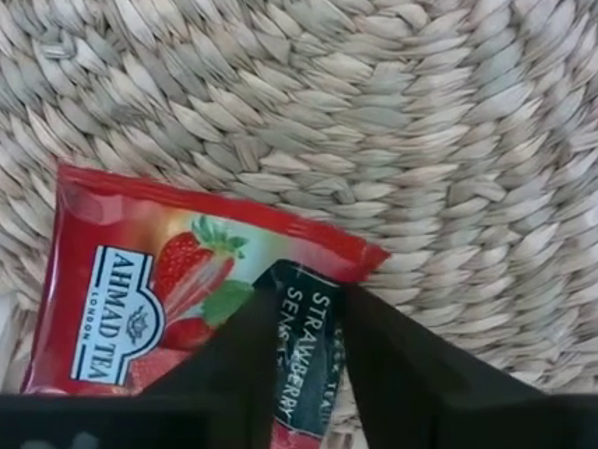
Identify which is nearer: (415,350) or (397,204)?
(415,350)

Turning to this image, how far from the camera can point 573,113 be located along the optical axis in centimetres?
10.0

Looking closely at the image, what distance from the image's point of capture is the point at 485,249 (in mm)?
105

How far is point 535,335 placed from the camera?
0.11m

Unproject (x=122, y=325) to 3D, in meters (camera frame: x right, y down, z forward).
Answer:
(-0.039, 0.022, 0.098)

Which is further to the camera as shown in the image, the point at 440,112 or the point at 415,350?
the point at 440,112

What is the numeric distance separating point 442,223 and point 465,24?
42 millimetres

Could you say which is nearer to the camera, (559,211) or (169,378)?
(169,378)

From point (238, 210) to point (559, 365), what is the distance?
0.08 metres

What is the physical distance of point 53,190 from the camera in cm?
10.0

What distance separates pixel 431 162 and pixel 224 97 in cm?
4.7

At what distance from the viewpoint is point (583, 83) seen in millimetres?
98

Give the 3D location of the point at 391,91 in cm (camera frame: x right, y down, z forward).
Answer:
(2.0, -2.8, 9.8)

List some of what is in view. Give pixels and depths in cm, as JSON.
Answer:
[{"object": "flat red strawberry tea sachet", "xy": [190, 297], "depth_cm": 9.9}]

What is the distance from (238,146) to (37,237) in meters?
0.05

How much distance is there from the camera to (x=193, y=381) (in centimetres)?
6.1

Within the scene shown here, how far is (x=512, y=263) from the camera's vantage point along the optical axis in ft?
0.35

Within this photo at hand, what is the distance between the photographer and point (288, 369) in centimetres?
10.3
